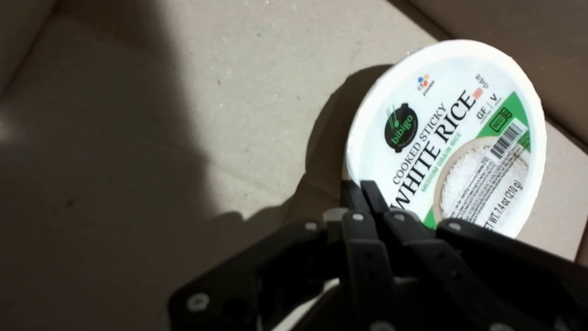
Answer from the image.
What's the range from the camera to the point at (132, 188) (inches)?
6.1 inches.
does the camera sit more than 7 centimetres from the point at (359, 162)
Yes.
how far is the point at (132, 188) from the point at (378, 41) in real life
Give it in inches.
6.3 inches.
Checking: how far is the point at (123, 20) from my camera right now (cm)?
15.4 centimetres.
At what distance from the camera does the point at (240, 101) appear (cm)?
17.4 centimetres.
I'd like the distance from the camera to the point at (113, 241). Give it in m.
0.153 metres.
